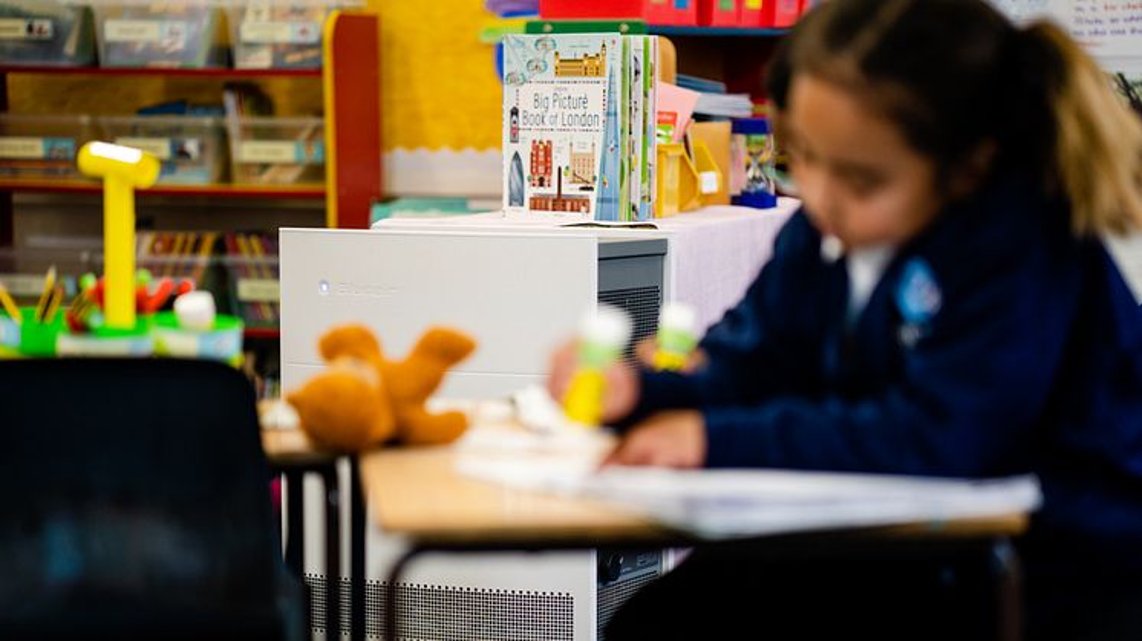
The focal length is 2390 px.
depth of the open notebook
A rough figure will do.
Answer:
It's about 5 ft away.
